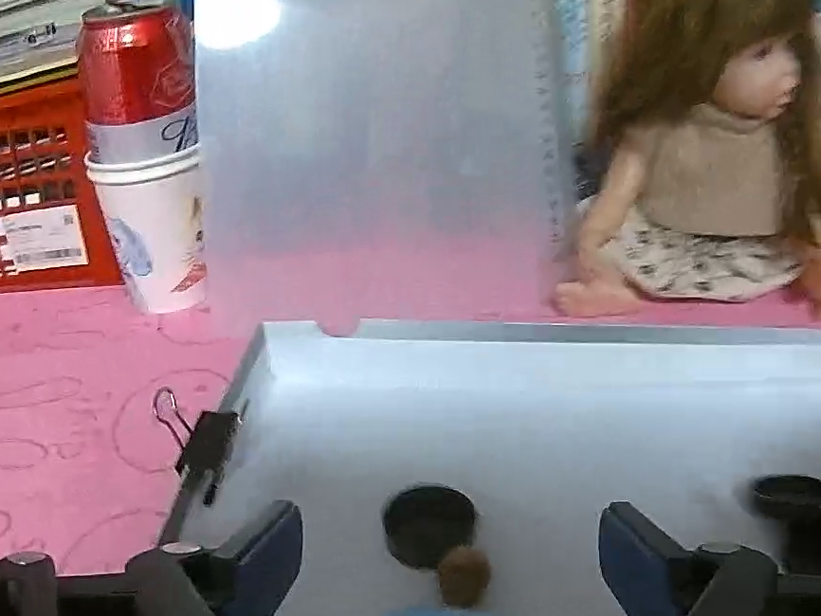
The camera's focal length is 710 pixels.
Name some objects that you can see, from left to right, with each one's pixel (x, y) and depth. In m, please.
white paper cup: [152, 210]; 0.369 m
black binder clip: [205, 446]; 0.245 m
small brown object: [464, 573]; 0.224 m

